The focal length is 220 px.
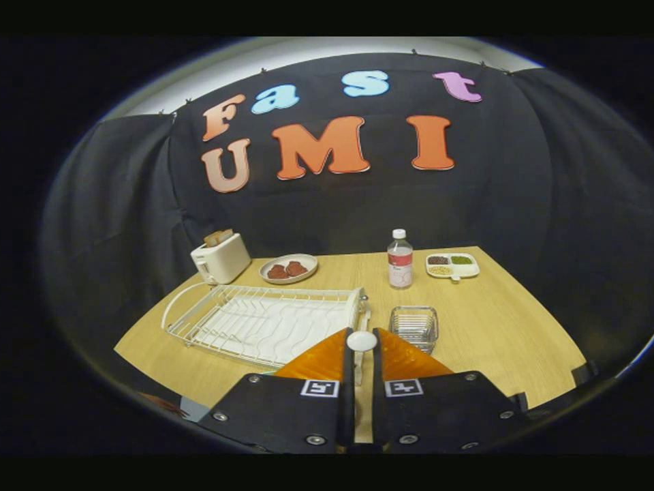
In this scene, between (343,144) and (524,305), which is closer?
(524,305)

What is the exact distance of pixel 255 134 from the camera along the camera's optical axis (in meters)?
0.829

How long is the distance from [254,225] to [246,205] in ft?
0.376

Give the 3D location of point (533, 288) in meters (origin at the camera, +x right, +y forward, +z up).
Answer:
(0.978, 0.704, -0.226)

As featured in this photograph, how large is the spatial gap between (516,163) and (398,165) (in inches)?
19.94

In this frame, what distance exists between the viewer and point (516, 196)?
62.7 cm

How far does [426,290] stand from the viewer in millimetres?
519

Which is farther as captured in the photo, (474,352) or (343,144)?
(343,144)

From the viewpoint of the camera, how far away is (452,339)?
335mm

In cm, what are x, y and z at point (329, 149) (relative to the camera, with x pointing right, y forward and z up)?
(-0.1, 78.3, 42.3)

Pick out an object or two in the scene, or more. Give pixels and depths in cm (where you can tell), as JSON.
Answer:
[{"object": "white spoon", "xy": [362, 339]}, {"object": "clear bottle", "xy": [400, 258]}, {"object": "wooden table", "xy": [500, 320], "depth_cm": 33.6}, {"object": "small clear basket", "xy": [413, 327]}, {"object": "white wire dish rack", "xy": [261, 320]}, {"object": "white toaster", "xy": [221, 258], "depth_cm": 69.4}]

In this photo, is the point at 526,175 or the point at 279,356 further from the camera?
the point at 526,175

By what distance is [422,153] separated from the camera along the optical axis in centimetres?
69.7

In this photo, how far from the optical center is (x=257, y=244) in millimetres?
1058

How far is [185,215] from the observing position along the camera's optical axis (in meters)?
1.063

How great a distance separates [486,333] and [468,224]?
568 mm

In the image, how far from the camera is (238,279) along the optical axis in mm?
749

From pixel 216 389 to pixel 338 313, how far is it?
1.094 ft
